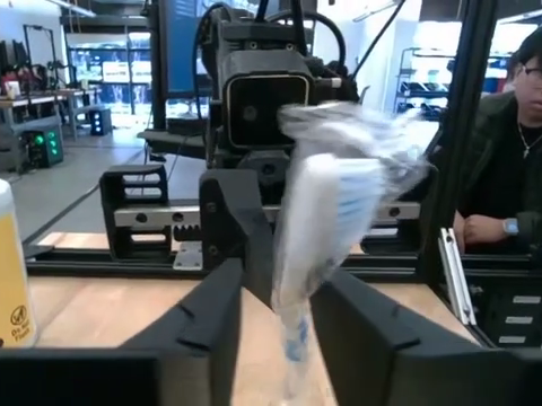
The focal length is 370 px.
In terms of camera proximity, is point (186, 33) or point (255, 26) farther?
point (186, 33)

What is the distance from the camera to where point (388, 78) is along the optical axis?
5.146m

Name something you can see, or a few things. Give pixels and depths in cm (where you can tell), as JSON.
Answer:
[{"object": "wrapped toothbrush", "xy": [302, 281]}, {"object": "person", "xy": [529, 124], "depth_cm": 113.1}]

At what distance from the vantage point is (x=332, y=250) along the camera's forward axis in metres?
0.106

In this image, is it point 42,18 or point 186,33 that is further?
point 42,18

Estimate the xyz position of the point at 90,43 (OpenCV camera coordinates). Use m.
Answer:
(-2.603, -2.310, 5.063)

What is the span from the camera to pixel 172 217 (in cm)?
19.9

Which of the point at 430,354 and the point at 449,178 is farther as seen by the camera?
the point at 449,178

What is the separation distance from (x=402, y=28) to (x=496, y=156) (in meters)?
4.422

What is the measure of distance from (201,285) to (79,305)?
1.773 feet

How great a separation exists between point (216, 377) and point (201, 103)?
107.0cm

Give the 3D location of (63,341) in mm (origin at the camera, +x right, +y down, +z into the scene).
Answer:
(-273, 182, 454)

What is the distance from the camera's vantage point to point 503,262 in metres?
0.714

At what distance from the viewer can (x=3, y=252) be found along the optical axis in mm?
377

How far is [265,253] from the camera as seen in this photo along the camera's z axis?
0.482ft

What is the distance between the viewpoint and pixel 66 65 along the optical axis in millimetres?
4995

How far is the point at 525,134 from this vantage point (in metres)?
1.161
